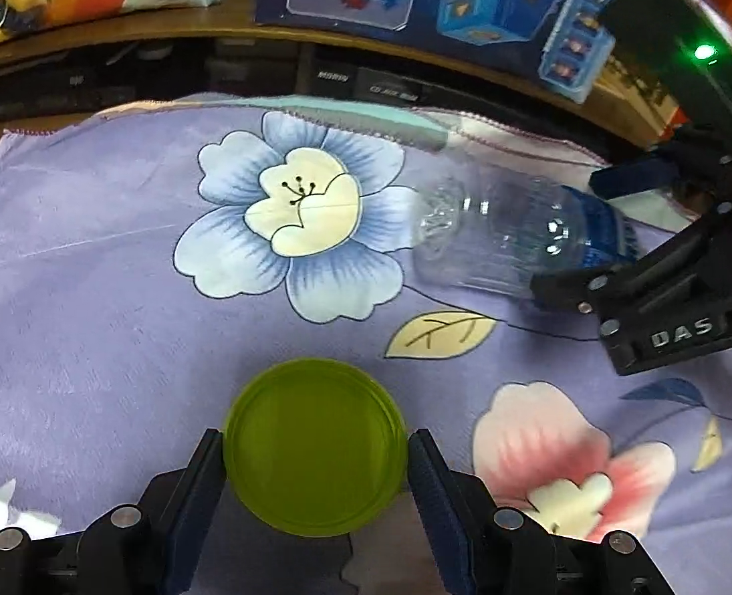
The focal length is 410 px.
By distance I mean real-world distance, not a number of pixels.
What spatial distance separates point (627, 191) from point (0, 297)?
33.5 centimetres

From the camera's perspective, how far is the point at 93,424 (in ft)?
0.42

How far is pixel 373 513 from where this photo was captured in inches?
4.18

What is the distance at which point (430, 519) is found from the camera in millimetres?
88

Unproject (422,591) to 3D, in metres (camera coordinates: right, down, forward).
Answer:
(0.023, 0.101, 0.116)

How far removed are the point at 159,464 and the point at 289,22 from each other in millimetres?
435

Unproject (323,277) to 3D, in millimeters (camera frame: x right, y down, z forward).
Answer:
(-21, -10, 199)

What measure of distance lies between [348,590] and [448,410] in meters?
0.09

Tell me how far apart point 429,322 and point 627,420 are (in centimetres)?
12.0

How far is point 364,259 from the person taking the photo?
211 millimetres

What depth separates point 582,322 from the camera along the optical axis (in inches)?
8.78

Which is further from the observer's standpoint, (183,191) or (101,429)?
(183,191)

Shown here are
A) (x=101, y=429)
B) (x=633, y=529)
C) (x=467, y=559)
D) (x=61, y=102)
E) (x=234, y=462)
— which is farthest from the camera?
(x=61, y=102)

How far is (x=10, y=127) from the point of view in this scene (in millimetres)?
460

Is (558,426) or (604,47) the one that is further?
(604,47)

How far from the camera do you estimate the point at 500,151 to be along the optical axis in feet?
0.84

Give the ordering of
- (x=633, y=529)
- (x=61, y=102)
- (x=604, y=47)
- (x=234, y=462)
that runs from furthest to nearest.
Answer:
1. (x=61, y=102)
2. (x=604, y=47)
3. (x=633, y=529)
4. (x=234, y=462)

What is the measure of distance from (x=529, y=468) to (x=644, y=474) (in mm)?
60

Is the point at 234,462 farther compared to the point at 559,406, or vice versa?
the point at 559,406

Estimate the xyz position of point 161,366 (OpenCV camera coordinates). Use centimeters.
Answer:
(-8.3, 2.7, 15.2)

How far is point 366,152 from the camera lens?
0.23m

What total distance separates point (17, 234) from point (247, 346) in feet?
0.46

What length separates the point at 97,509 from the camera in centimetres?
10.6
